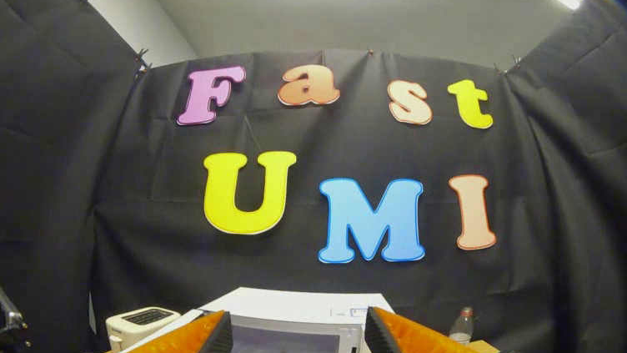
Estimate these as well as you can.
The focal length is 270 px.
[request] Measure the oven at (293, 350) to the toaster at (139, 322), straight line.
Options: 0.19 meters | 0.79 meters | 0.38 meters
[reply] 0.38 meters
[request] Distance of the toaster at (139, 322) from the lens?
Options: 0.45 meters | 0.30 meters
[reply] 0.45 meters
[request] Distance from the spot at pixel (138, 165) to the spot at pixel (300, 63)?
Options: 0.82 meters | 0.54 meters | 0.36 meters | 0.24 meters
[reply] 0.82 meters
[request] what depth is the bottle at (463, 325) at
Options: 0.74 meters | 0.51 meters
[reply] 0.51 meters
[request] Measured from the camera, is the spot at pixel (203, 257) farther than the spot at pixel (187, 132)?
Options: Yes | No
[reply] No
